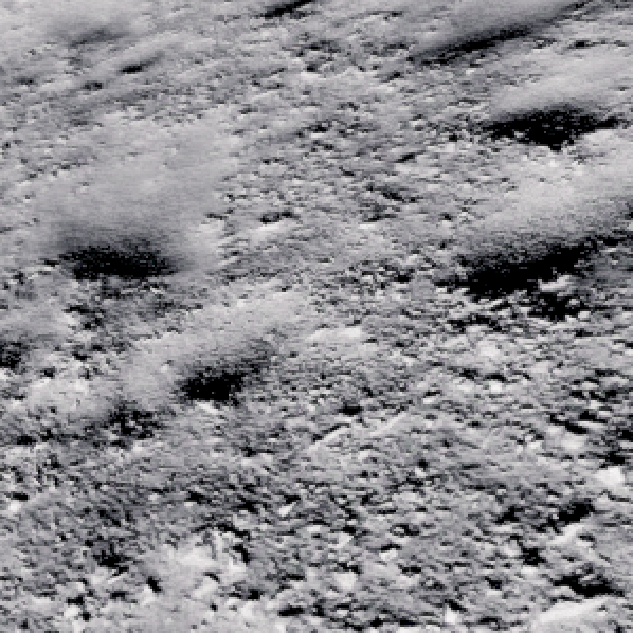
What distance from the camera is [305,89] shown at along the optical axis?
4.78 metres

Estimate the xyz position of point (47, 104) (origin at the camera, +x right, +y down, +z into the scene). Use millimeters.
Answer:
(-2119, -1643, 6337)

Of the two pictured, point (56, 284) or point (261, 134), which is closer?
point (56, 284)

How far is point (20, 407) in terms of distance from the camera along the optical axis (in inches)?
132

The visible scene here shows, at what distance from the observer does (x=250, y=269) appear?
3474 millimetres

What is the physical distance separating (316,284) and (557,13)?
2.41 metres

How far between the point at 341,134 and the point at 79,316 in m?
1.77

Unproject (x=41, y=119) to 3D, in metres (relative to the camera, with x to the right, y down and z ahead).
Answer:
(-2.10, -1.47, 6.12)

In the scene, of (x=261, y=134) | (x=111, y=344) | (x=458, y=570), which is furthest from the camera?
(x=261, y=134)

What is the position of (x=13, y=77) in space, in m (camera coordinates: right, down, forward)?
(-2.70, -2.10, 7.24)

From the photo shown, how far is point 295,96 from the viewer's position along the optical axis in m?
4.77

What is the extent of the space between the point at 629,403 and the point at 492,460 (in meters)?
0.48

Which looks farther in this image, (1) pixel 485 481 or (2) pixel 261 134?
(2) pixel 261 134

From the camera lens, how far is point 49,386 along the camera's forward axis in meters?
3.40

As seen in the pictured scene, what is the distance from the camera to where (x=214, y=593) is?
7.09 feet

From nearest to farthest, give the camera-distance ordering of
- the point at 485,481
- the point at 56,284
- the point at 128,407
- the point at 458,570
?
the point at 458,570 → the point at 485,481 → the point at 128,407 → the point at 56,284

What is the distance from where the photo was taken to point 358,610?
1897mm

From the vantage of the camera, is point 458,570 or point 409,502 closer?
point 458,570

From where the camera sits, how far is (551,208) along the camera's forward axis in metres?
2.95

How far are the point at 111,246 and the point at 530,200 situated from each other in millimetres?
2364

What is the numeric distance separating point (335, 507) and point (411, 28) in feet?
12.1

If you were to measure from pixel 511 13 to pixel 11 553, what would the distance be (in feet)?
13.3

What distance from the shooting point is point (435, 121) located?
3.86 meters
